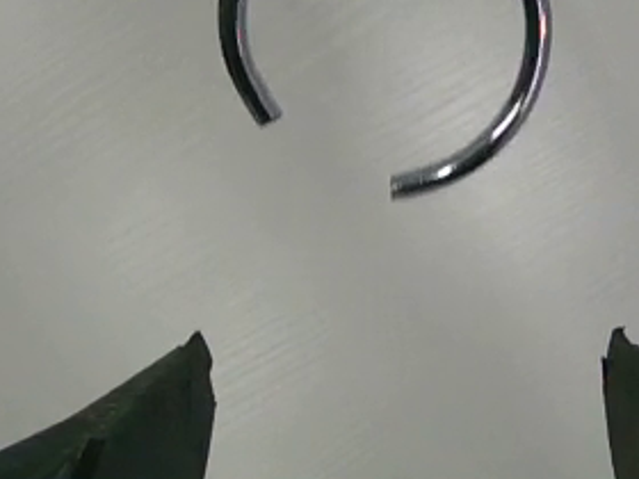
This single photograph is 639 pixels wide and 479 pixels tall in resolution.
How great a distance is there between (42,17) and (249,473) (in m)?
0.205

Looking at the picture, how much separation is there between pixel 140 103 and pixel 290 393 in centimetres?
13.5

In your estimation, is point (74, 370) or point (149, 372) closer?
point (149, 372)

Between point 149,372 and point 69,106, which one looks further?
point 69,106

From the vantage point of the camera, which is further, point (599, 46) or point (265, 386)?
point (265, 386)

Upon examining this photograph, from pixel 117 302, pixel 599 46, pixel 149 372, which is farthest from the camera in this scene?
pixel 117 302

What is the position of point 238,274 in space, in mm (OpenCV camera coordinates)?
(-32, 15, 375)

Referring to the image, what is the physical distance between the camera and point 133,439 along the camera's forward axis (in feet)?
0.372

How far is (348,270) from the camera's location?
37.5cm

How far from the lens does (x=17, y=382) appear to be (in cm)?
38.7

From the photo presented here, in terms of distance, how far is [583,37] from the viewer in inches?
13.70

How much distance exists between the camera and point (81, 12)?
347 mm

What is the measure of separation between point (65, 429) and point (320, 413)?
288mm

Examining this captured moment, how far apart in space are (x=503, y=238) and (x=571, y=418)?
9.3 cm

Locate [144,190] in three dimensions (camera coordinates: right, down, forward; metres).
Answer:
(-0.067, -0.019, 0.365)

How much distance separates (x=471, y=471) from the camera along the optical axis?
40.2 cm

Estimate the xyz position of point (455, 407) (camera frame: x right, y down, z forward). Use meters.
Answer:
(0.060, 0.074, 0.393)

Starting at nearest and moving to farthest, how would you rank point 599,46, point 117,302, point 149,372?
1. point 149,372
2. point 599,46
3. point 117,302

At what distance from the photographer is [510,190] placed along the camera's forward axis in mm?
365

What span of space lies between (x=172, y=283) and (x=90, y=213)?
0.139 ft

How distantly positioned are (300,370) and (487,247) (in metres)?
0.095

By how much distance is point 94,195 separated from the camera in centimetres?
36.6

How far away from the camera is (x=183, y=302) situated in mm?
378
